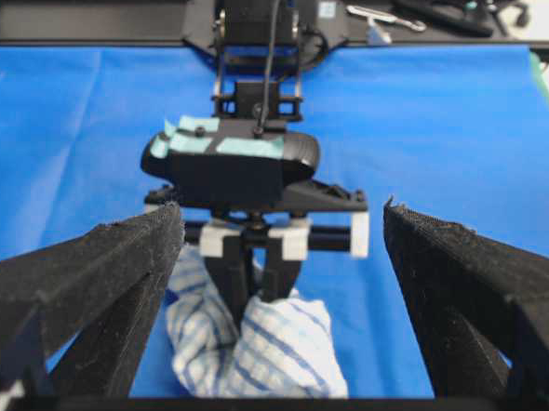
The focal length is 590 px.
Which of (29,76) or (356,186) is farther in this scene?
(29,76)

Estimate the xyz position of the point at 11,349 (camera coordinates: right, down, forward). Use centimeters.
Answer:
(-4.0, 2.2, 9.0)

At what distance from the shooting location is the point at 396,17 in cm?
85.4

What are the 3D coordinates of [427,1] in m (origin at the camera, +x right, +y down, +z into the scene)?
(0.233, -0.311, 0.897)

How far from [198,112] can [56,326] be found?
570 millimetres

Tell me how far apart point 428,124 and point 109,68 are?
1.253 feet

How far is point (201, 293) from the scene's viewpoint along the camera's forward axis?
1.397 ft

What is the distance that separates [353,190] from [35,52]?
445 millimetres

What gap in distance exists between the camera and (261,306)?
13.64 inches

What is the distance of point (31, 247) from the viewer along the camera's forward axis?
0.502 meters

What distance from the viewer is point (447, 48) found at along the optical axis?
74.5 cm

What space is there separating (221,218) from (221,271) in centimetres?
3.2

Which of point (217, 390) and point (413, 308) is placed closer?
point (413, 308)

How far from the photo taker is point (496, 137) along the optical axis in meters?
0.629

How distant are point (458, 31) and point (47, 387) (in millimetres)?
833

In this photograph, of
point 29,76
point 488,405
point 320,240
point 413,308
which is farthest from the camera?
point 29,76

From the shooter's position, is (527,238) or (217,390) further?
(527,238)

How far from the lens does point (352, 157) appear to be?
59.8cm

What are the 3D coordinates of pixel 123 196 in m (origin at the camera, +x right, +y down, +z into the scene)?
(-0.141, -0.008, 0.550)

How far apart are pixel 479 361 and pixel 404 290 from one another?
27 mm

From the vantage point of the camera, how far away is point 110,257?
0.381 feet

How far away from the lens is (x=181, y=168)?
0.296 meters

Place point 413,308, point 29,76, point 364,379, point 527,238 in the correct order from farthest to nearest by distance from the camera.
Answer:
point 29,76 > point 527,238 > point 364,379 > point 413,308
